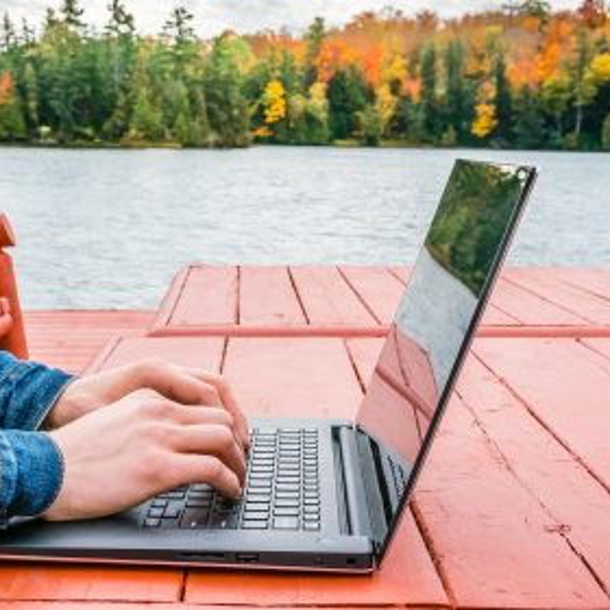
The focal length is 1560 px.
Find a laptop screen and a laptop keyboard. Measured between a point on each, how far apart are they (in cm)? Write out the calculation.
Laptop screen: at (441, 314), depth ≈ 93.8 cm
Laptop keyboard: at (262, 493), depth ≈ 91.8 cm
Gap in the image plane ≈ 15.0 cm
Depth gap = 93.8 - 91.8 = 2.0 cm
Total distance = sqrt(gap in the image plane^2 + depth gap^2) = sqrt(15.0^2 + 2.0^2) = 15.1 cm
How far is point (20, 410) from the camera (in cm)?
99.5
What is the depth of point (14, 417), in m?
0.992
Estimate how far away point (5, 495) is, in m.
0.827
